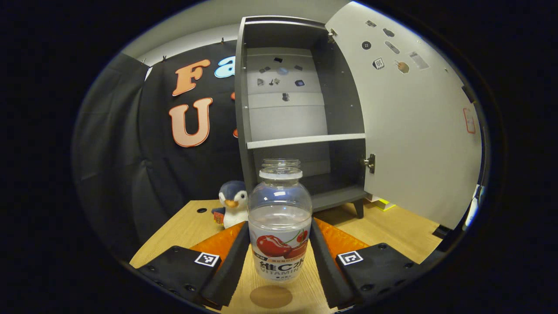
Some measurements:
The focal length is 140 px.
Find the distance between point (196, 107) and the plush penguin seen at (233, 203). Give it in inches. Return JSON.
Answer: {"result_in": 27.6}
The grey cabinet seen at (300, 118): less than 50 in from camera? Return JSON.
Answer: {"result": true}
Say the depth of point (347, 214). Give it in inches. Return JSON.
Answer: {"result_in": 17.9}
